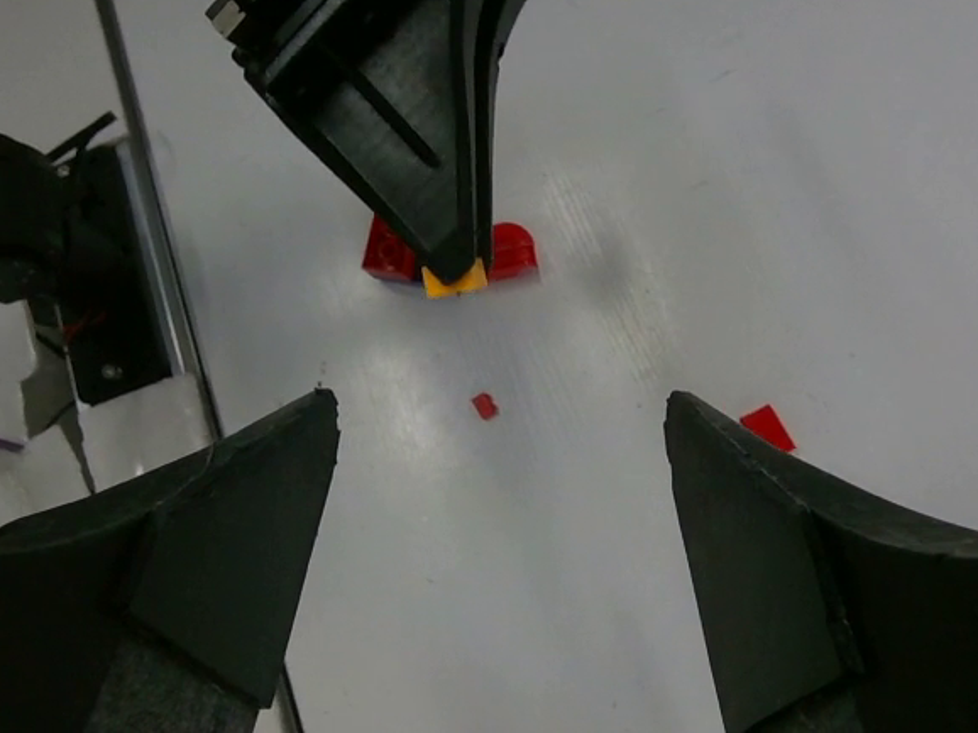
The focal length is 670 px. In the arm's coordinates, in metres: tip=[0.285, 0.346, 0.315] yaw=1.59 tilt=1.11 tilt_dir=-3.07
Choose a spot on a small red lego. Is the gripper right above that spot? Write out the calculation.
Small red lego: at (484, 403)
Where the gripper would land: (570, 456)
Error right in the picture ≈ -0.057 m
Error up in the picture ≈ 0.034 m
Picture right, in the arm's axes = (cos(yaw), sin(yaw)) = (cos(1.59), sin(1.59)) = (-0.019, 1.000)
Picture up, in the arm's axes = (-sin(yaw), cos(yaw)) = (-1.000, -0.019)
Move = error right · picture right + error up · picture up = -0.057 · (-0.019, 1.000) + 0.034 · (-1.000, -0.019) = (-0.033, -0.058) m
Target = tip + move = (0.285, 0.346) + (-0.033, -0.058) = (0.252, 0.288) m
Distance to move = √((-0.033)² + (-0.058)²) = 0.067 m
Lined up (within 0.02 m)? 0.067 ≥ 0.02, so no
